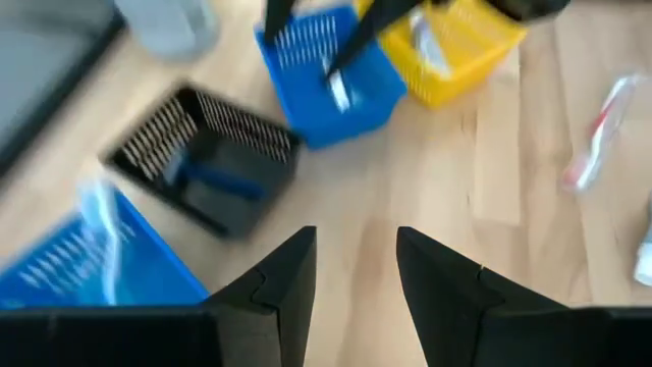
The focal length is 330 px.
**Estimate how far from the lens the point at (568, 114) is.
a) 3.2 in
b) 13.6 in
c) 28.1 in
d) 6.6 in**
b) 13.6 in

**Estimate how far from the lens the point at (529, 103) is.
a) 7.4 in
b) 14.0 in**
b) 14.0 in

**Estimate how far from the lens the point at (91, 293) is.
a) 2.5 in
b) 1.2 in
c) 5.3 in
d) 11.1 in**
d) 11.1 in

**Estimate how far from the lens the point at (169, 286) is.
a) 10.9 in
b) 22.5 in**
a) 10.9 in

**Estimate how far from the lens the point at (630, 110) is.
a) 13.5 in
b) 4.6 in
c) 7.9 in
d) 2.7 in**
a) 13.5 in

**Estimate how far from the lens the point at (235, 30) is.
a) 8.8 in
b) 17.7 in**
b) 17.7 in

